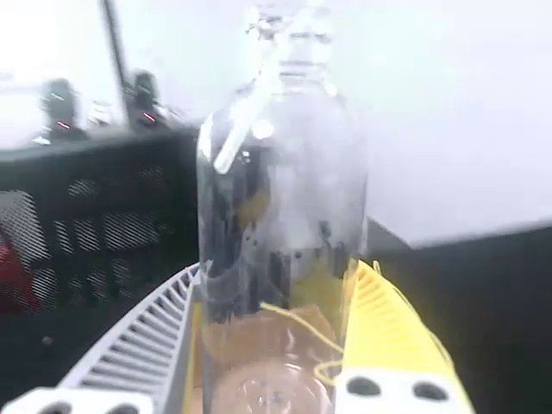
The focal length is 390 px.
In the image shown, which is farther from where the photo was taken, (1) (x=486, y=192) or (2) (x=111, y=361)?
(1) (x=486, y=192)

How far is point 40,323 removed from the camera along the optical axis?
1.531 ft

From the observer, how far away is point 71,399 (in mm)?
70

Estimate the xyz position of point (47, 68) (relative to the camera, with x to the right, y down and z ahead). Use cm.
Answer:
(-75.1, -46.0, 135.2)

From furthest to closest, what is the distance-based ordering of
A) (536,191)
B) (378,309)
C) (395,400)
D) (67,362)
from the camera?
1. (536,191)
2. (67,362)
3. (378,309)
4. (395,400)

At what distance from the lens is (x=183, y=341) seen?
0.305 feet

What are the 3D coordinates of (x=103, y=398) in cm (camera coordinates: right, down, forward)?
(-2.9, 3.5, 7.0)

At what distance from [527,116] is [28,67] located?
1481mm

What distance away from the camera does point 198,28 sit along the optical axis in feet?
4.218

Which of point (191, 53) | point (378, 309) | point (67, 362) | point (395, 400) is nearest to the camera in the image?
point (395, 400)

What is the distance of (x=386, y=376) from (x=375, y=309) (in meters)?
0.028

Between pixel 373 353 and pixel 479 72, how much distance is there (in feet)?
3.033

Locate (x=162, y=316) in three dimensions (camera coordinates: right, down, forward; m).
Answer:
(-0.026, 0.028, 0.098)

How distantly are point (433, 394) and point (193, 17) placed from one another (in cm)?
138.2

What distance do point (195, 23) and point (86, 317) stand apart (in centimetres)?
108.2

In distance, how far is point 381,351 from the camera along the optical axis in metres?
0.091

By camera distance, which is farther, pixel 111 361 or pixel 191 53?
pixel 191 53

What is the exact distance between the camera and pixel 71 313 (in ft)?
1.588

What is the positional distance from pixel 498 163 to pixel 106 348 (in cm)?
93.9

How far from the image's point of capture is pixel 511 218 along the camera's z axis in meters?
0.847

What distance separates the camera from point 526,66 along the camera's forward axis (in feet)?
2.452

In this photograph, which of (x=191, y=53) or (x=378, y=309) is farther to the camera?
(x=191, y=53)

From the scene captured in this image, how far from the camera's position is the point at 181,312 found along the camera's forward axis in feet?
0.329
